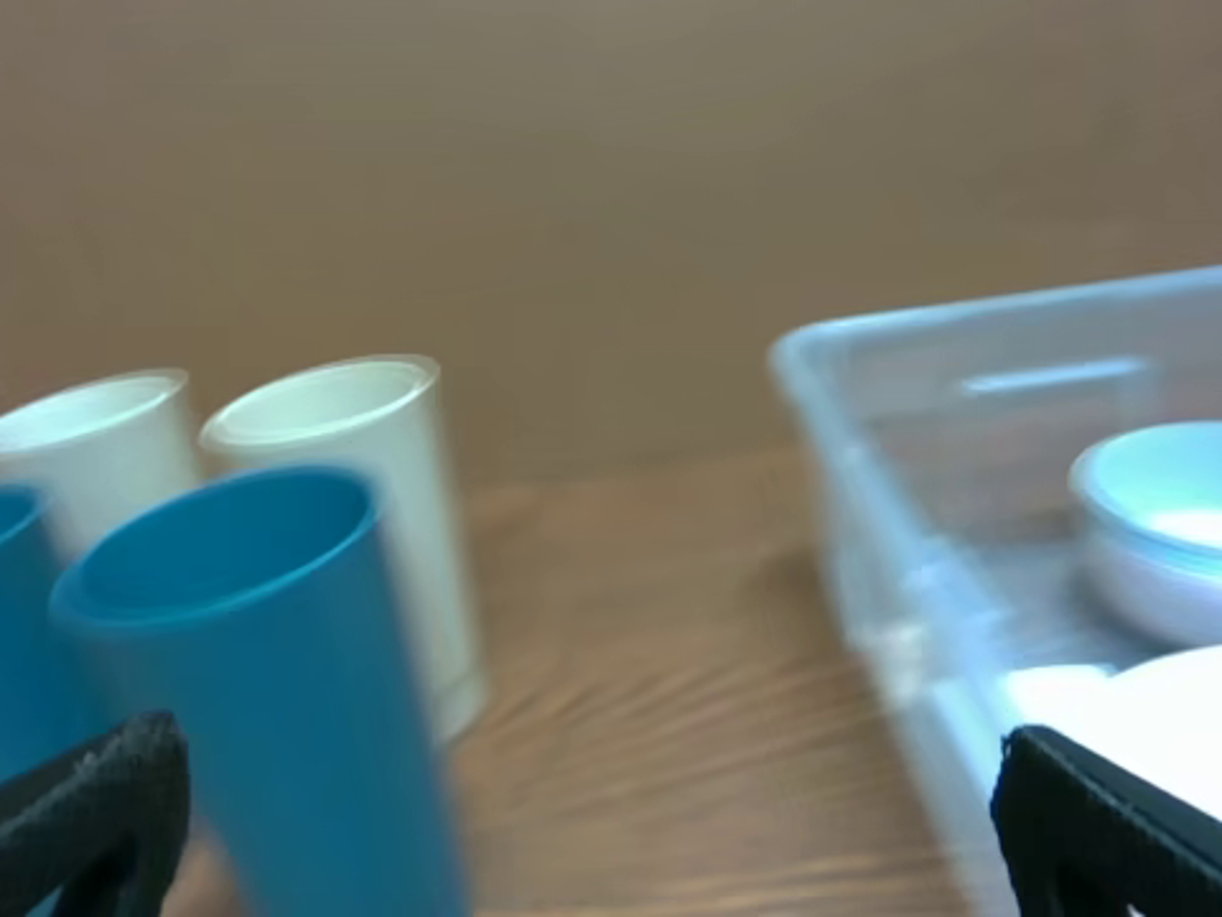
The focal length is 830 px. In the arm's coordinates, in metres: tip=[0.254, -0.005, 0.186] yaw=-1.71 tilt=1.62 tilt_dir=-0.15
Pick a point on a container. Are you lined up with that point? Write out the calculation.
Container: at (955, 398)
Spot straight below the gripper: below the image
Gap right in the image: about 0.171 m
Gap up in the image: about 0.324 m
Image right, in the arm's axes = (cos(yaw), sin(yaw)) = (cos(-1.71), sin(-1.71)) = (-0.139, -0.990)
Image up, in the arm's axes = (-sin(yaw), cos(yaw)) = (0.990, -0.139)
Move = gap right * image right + gap up * image up = 0.171 * (-0.139, -0.990) + 0.324 * (0.990, -0.139) = (0.297, -0.214) m
Target = tip + move = (0.254, -0.005) + (0.297, -0.214) = (0.551, -0.219) m
Distance to move = sqrt(0.297^2 + (-0.214)^2) = 0.366 m
Lined up (within 0.02 m)? 0.366 >= 0.02, so no
